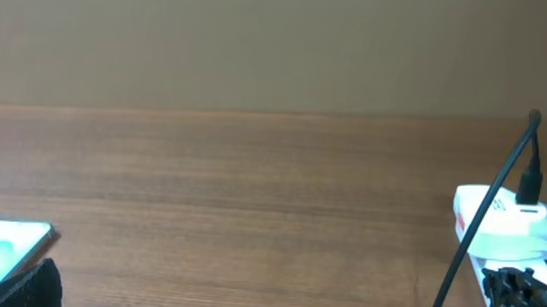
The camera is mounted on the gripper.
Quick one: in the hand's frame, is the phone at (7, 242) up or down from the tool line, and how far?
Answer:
down 0.18 m
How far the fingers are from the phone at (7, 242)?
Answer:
0.38 m
